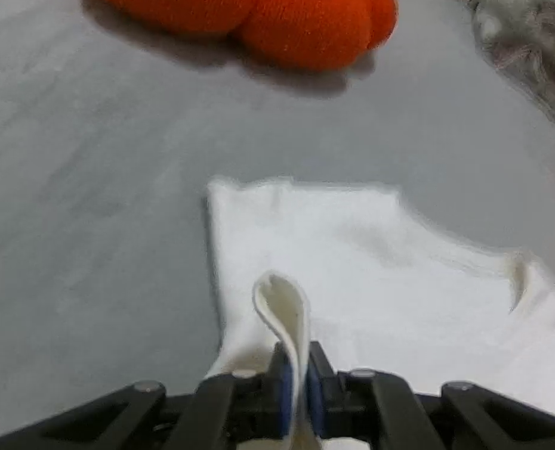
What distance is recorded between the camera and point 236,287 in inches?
8.27

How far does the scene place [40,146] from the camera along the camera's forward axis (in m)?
0.218

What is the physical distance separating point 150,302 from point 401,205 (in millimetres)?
214

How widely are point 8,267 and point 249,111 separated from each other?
20.2cm

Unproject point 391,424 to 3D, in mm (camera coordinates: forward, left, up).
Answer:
(78, -22, -38)

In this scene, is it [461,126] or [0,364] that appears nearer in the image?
[0,364]

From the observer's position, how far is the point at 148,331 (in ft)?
0.619

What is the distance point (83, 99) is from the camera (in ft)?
0.824

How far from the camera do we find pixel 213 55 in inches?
13.46

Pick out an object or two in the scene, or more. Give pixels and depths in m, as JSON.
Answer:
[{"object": "white garment", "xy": [389, 281], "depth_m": 0.266}]

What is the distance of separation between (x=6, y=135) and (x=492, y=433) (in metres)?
0.254

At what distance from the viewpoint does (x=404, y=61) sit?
1.770 ft

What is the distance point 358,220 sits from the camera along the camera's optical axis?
0.277 m

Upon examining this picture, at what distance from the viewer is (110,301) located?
188 mm

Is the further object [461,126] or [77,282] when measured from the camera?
[461,126]

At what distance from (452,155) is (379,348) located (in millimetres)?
282

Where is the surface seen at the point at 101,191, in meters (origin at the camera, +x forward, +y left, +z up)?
(0.221, 0.092, 0.019)

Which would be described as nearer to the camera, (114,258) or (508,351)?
(114,258)
